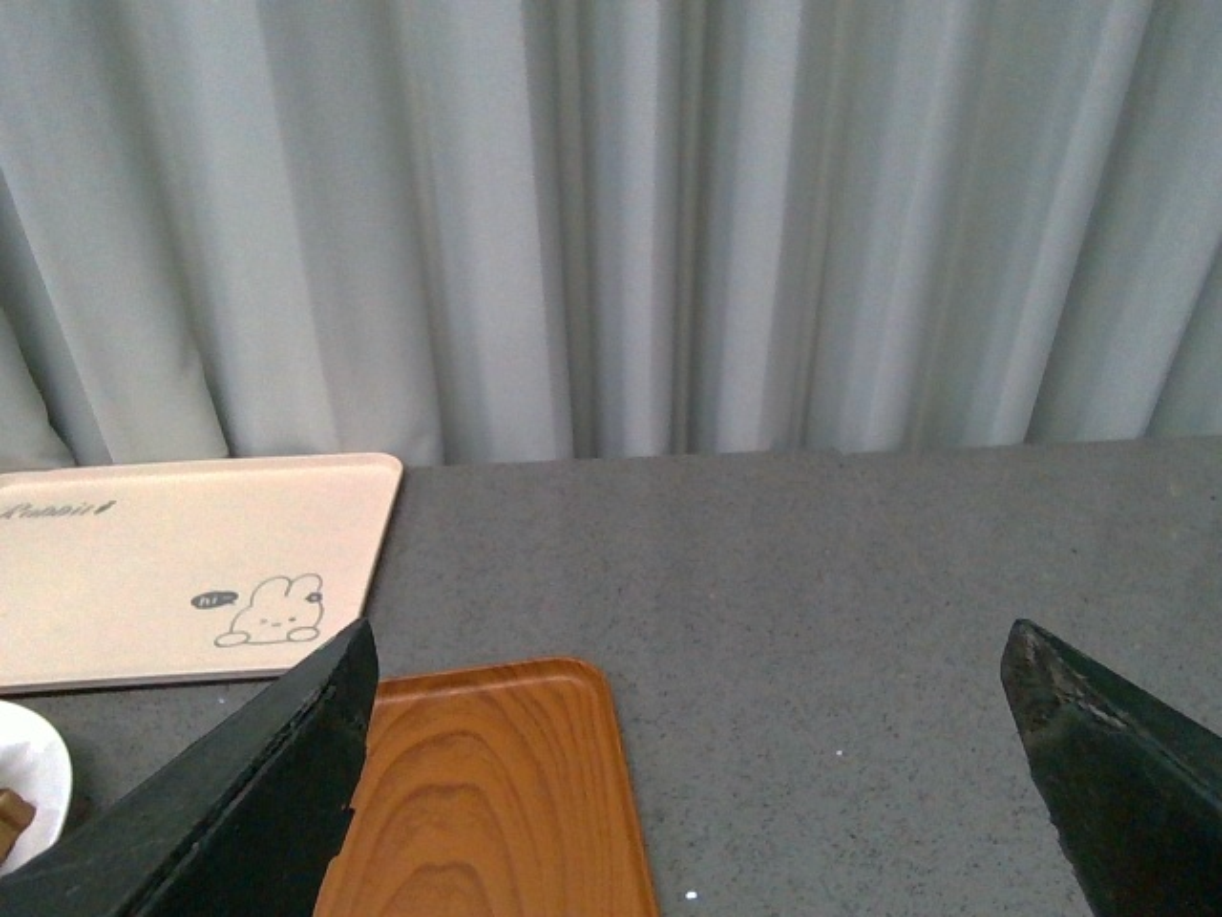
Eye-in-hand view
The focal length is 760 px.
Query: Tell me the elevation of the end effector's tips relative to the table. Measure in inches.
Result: The tips are 11 in up.
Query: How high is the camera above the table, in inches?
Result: The camera is at 14 in.
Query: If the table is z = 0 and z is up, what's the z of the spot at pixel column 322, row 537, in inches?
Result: It's 0 in up.
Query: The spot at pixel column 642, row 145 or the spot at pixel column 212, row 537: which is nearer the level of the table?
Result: It's the spot at pixel column 212, row 537.
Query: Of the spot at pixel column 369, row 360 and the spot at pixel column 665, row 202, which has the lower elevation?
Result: It's the spot at pixel column 369, row 360.
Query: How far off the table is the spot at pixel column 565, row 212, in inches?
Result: It's 9 in up.
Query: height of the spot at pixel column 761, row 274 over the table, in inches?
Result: It's 7 in up.
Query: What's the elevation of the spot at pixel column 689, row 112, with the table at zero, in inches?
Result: Its height is 12 in.
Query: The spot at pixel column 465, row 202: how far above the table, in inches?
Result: It's 9 in up.
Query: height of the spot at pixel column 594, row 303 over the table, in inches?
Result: Its height is 6 in.
